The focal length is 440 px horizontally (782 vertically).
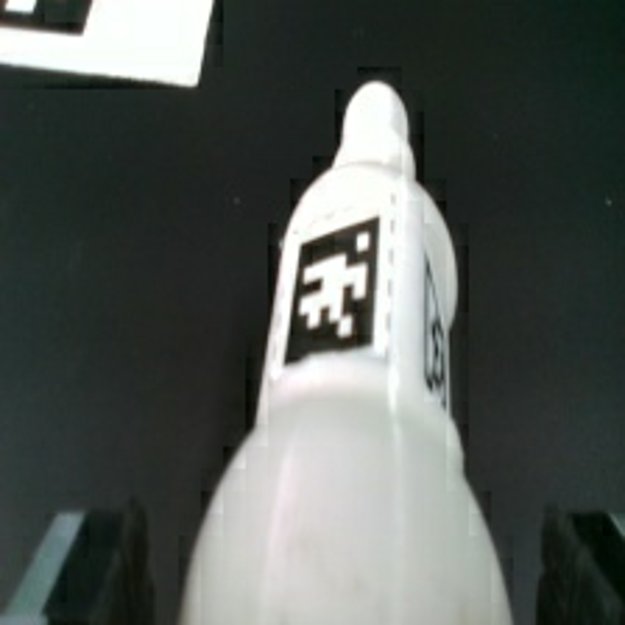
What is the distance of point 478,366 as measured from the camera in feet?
0.442

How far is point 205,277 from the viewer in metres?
0.146

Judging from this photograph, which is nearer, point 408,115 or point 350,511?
point 350,511

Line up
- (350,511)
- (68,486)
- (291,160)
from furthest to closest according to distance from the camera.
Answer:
1. (291,160)
2. (68,486)
3. (350,511)

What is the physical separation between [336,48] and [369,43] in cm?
1.3

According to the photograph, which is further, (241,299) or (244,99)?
(244,99)

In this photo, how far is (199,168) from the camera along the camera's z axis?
6.27 inches

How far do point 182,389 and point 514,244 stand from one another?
110mm

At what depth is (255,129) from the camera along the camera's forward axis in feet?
0.537

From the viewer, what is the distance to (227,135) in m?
0.164

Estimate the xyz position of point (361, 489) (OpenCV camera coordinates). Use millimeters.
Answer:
(7, 17, 72)

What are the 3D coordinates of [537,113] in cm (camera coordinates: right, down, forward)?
(8.1, -4.0, 16.3)

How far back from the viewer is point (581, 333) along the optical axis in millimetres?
137

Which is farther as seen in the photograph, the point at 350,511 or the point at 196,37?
the point at 196,37

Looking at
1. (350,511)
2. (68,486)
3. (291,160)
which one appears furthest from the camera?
(291,160)

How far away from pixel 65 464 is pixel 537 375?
0.140 metres

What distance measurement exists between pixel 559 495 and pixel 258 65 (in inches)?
5.22

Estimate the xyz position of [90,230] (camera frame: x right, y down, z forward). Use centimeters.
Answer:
(-7.8, -1.5, 15.2)

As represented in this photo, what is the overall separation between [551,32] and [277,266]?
122mm

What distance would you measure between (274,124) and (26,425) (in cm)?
9.8

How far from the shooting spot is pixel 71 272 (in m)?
0.148

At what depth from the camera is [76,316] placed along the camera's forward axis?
0.143 meters

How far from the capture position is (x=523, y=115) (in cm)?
16.3
